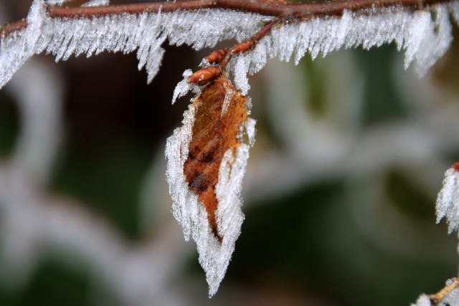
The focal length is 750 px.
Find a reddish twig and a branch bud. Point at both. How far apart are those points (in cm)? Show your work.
Reddish twig: at (227, 56), depth ≈ 15.4 cm
Branch bud: at (204, 75), depth ≈ 14.6 cm
Gap across the image ≈ 0.7 cm
Depth gap = 15.4 - 14.6 = 0.8 cm
Straight-line distance = √(gap across the image² + depth gap²) = √(0.7² + 0.8²) = 1.1 cm
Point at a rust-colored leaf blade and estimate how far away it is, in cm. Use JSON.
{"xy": [211, 174], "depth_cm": 14.5}
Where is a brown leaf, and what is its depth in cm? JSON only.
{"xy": [214, 141], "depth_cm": 14.6}
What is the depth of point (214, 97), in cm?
14.6
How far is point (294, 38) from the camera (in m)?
0.167
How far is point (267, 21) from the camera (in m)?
0.166
